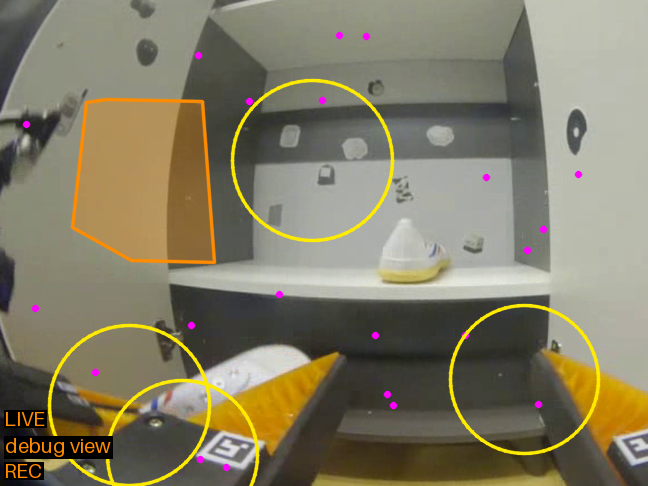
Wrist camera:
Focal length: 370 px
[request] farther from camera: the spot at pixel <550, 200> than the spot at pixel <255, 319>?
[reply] No
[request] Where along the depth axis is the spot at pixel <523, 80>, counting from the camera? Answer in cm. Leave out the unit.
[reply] 41.5
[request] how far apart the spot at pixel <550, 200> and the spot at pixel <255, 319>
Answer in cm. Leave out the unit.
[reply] 57.7
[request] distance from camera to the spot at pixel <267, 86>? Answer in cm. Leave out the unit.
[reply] 70.4
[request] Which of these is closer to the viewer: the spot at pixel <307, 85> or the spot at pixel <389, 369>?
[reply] spot at pixel <389, 369>
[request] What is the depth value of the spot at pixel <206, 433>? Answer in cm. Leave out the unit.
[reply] 8.4
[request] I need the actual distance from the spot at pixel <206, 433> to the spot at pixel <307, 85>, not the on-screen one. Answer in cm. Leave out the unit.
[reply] 72.9
